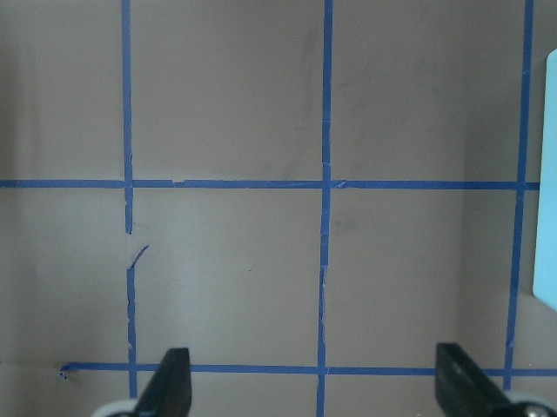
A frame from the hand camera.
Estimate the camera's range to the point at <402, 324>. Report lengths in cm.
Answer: around 51.6 cm
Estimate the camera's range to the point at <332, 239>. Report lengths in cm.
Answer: around 50.8 cm
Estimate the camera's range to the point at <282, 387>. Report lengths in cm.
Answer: around 52.9 cm
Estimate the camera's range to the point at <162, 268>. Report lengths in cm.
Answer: around 51.8 cm
